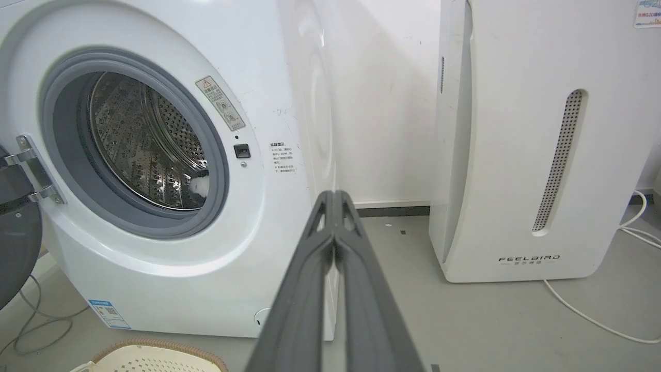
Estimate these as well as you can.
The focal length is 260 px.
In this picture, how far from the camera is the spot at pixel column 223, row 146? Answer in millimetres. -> ~394 millimetres
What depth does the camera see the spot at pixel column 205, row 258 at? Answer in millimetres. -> ~504 millimetres
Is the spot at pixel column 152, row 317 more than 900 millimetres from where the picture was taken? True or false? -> false
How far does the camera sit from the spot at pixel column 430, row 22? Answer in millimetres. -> ~710 millimetres
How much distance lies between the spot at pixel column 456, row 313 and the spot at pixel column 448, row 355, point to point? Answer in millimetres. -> ~110 millimetres
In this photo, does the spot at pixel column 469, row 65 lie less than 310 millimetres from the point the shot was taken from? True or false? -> false
